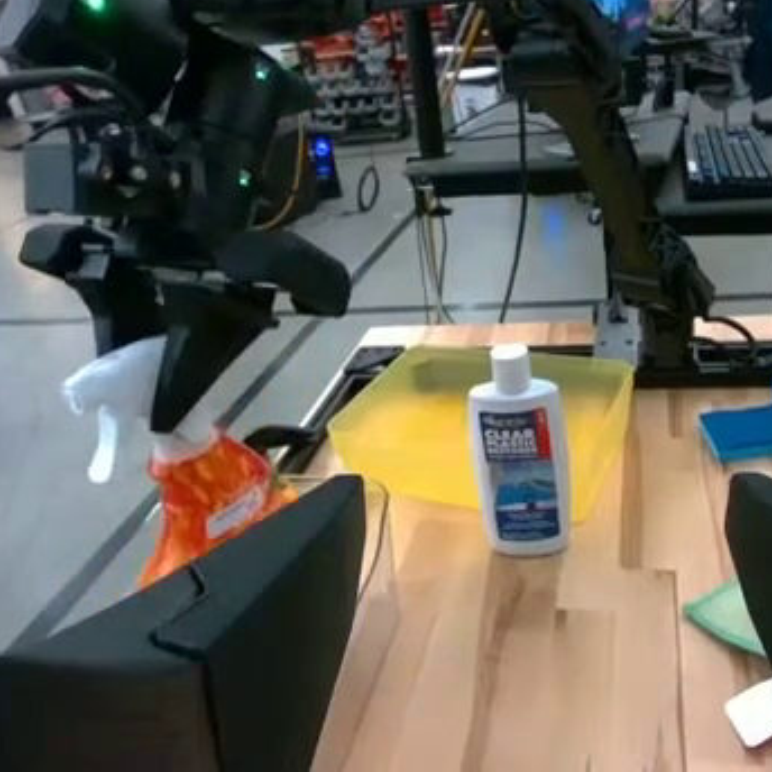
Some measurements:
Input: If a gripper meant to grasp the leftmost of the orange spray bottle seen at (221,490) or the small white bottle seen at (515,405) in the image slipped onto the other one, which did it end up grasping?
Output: the small white bottle
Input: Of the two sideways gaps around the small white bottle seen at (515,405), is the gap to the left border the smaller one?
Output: no
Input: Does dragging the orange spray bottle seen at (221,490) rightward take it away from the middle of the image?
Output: no
